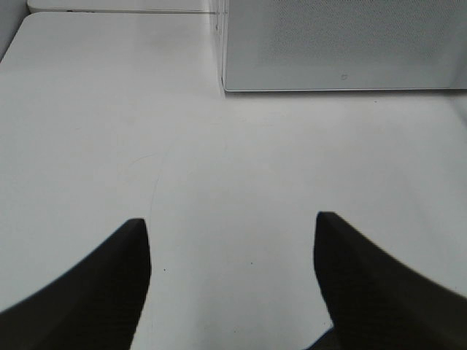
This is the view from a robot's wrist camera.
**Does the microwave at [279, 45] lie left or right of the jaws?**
right

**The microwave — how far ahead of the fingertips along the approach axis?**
38.2 centimeters

